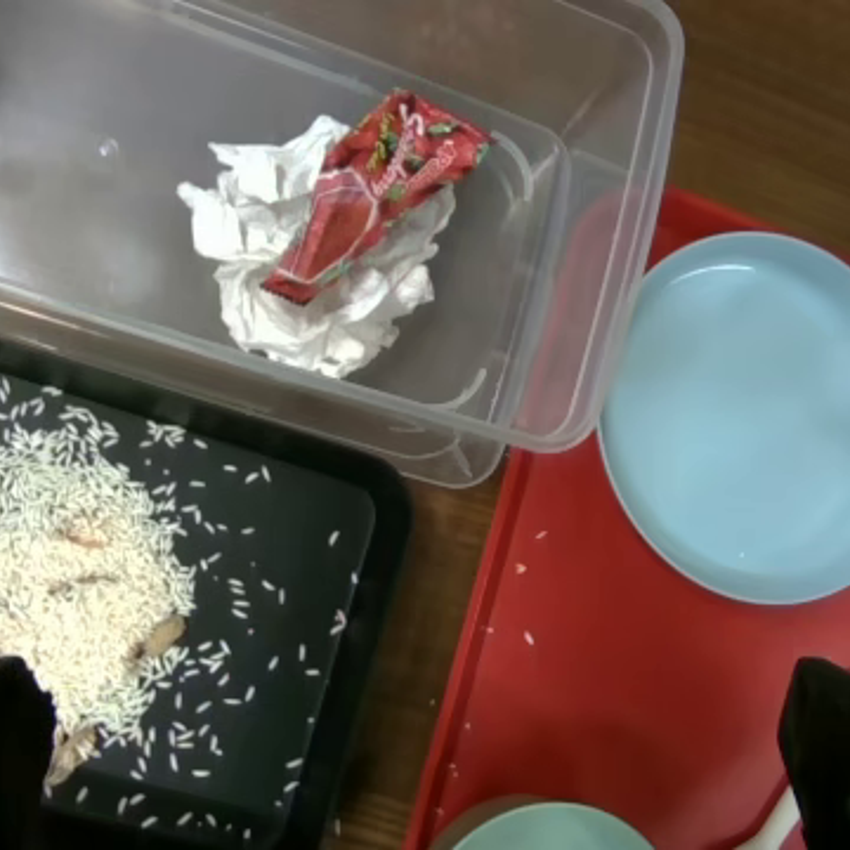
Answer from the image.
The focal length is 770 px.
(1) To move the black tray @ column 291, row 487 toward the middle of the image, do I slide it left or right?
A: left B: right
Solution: B: right
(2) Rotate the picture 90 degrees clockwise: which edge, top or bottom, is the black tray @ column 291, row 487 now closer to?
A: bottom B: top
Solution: B: top
